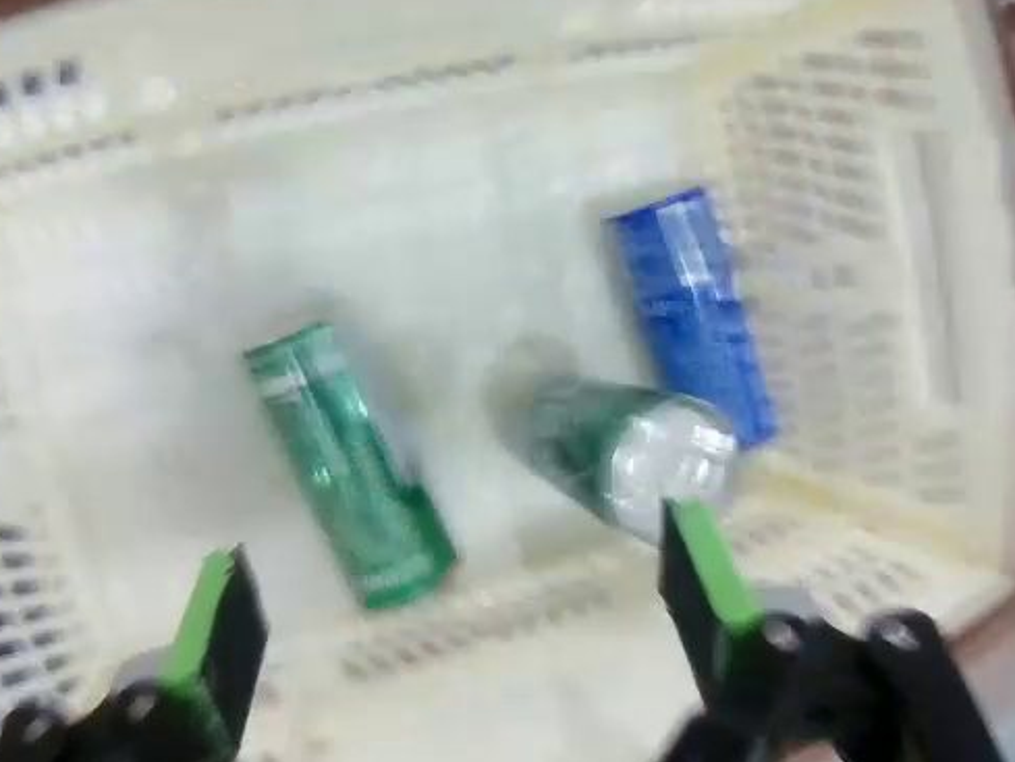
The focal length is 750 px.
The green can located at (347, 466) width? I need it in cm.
roughly 4.2 centimeters
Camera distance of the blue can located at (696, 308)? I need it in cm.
roughly 32.5 centimeters
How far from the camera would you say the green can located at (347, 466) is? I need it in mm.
roughly 309 millimeters
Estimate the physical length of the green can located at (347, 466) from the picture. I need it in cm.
roughly 12.9 centimeters
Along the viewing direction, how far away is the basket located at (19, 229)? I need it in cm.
roughly 30.6 centimeters
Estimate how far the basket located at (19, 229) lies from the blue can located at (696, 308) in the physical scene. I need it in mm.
roughly 309 millimeters
